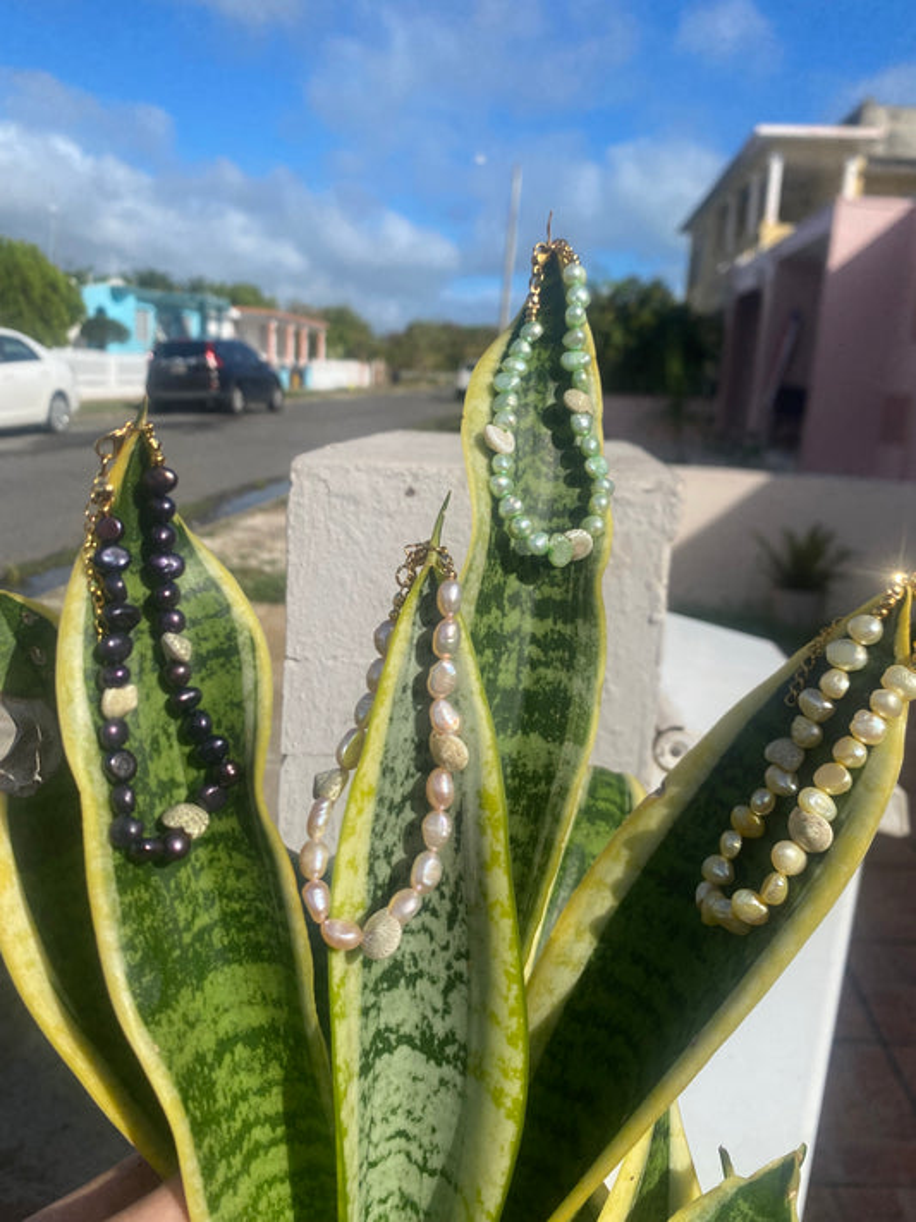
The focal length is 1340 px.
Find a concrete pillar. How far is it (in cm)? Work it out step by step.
Location: (370, 552)
Edge pixels: (287, 600), (665, 573)
Span in the image = √((665 - 287)² + (600 - 573)²) = 379 px
Real span ≈ 36.0 cm
Distance = focal length × real span / span in the image = 1340 × 36.0 / 379 = 127.3 cm
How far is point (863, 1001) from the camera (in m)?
1.731
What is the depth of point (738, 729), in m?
0.747
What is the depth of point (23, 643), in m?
0.739
